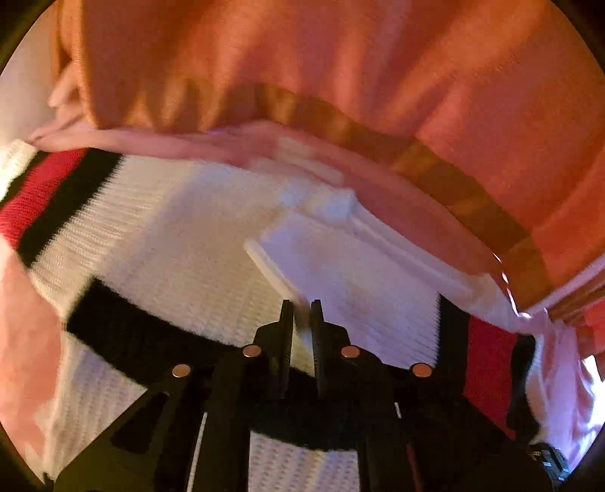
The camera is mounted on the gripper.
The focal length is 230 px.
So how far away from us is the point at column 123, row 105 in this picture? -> 16.8 cm.
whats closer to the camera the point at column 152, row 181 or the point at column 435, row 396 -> The point at column 435, row 396.
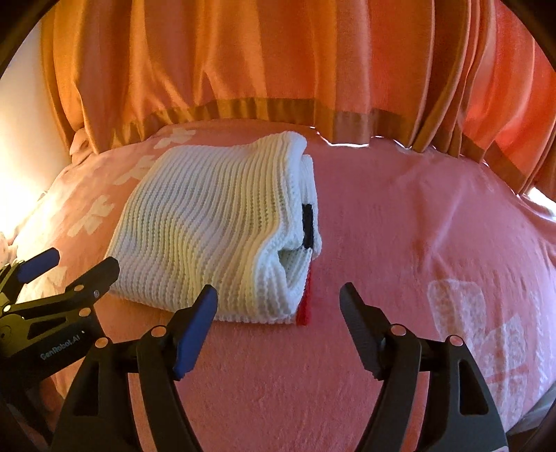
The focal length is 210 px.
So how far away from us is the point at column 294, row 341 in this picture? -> 17.9 cm.
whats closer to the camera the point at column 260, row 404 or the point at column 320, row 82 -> The point at column 260, row 404.
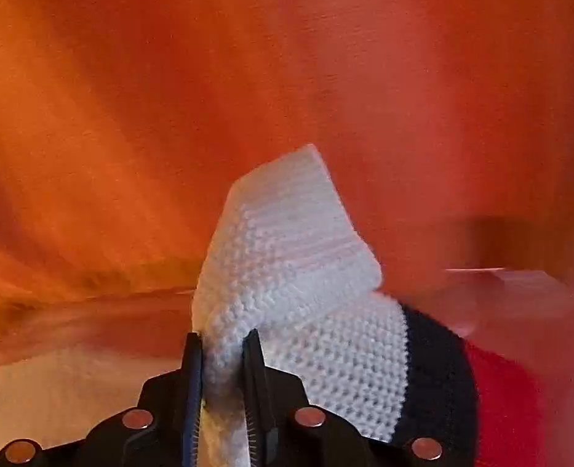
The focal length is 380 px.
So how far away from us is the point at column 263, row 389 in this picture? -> 8.9 cm.
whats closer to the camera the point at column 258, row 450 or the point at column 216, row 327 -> The point at column 258, row 450.
